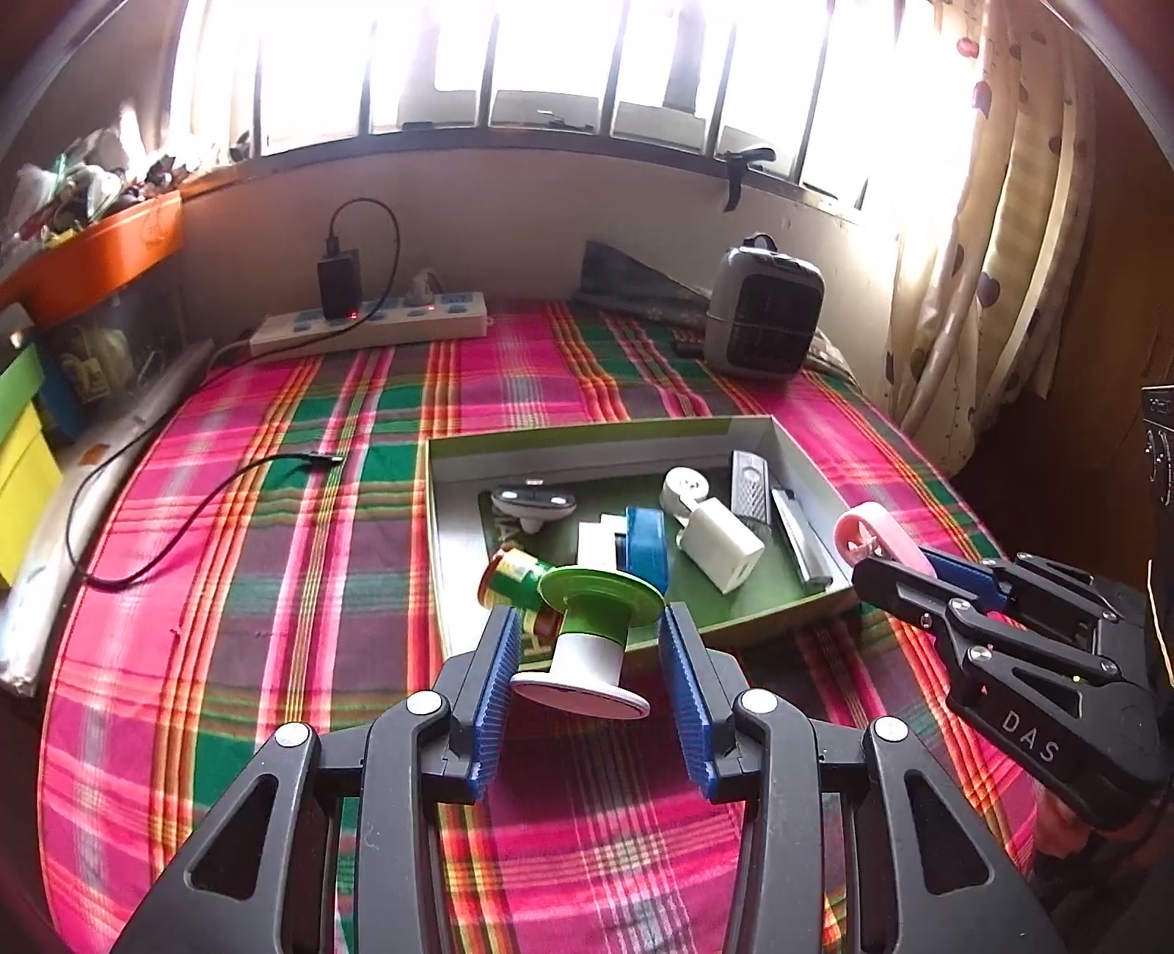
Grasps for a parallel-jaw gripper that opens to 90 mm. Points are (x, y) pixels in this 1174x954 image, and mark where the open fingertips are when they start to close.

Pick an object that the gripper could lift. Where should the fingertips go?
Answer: [[651, 552], [771, 565]]

